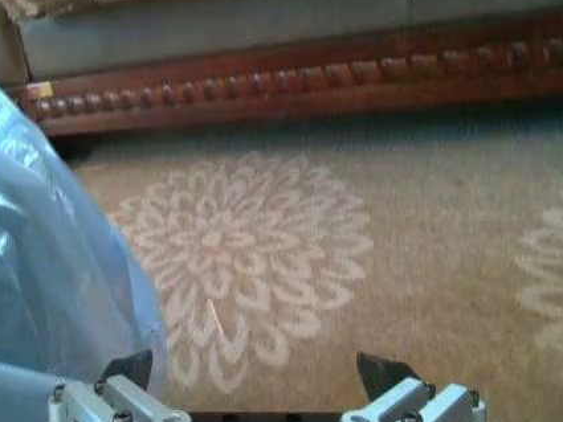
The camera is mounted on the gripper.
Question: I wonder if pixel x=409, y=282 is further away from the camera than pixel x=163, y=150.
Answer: no

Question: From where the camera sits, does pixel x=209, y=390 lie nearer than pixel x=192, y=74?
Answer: yes

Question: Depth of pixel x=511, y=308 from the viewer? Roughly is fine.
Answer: 46 centimetres

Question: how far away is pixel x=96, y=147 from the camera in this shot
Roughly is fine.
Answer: 95 centimetres

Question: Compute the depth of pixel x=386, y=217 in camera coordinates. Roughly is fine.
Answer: 61 centimetres

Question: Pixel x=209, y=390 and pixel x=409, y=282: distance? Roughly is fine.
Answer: 24 centimetres

